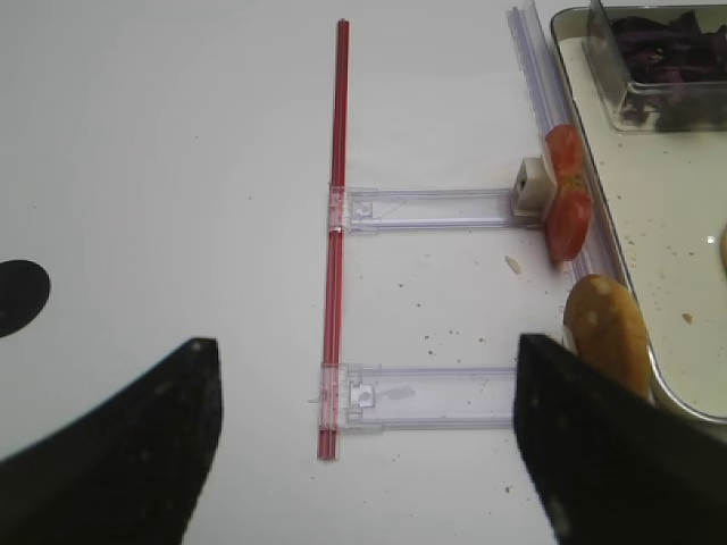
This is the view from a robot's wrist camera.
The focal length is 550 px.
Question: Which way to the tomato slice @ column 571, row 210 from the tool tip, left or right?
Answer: Right

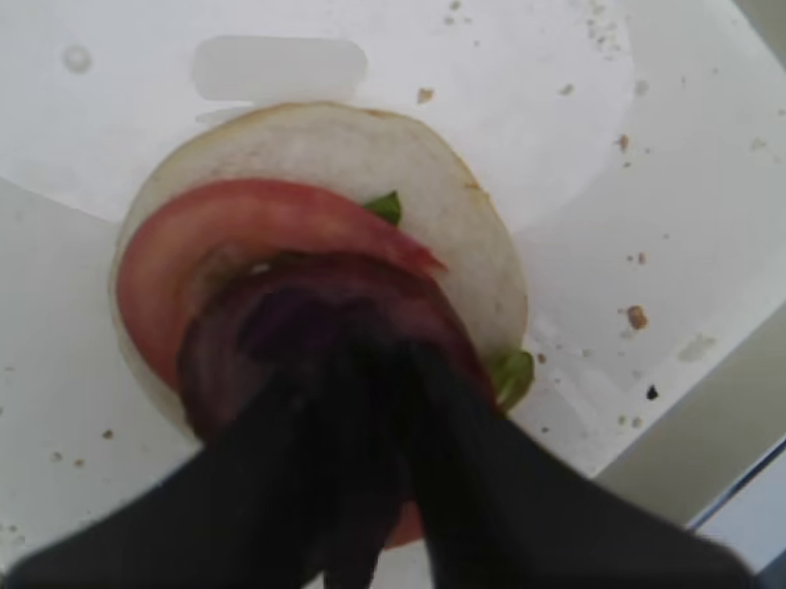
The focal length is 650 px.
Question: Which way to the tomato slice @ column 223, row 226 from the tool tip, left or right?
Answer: Left

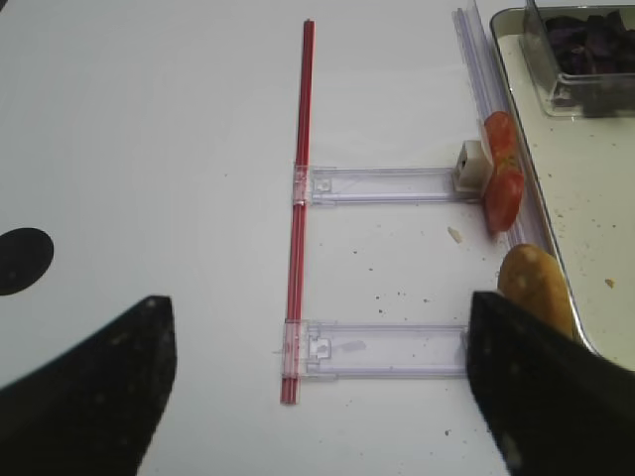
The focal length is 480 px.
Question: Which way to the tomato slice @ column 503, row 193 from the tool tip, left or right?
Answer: Right

